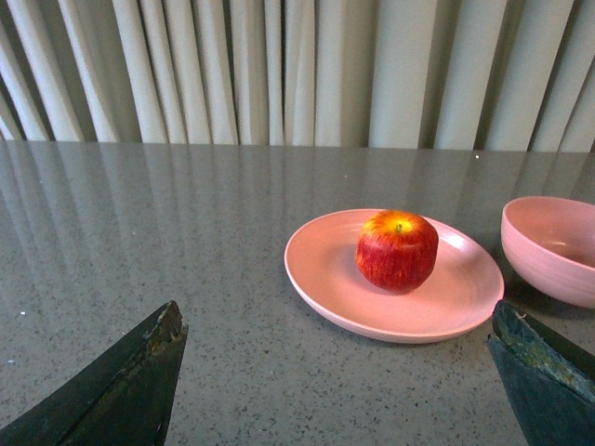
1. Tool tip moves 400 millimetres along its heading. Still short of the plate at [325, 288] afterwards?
No.
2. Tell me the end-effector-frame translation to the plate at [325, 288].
18 millimetres to the right; 149 millimetres down; 190 millimetres forward.
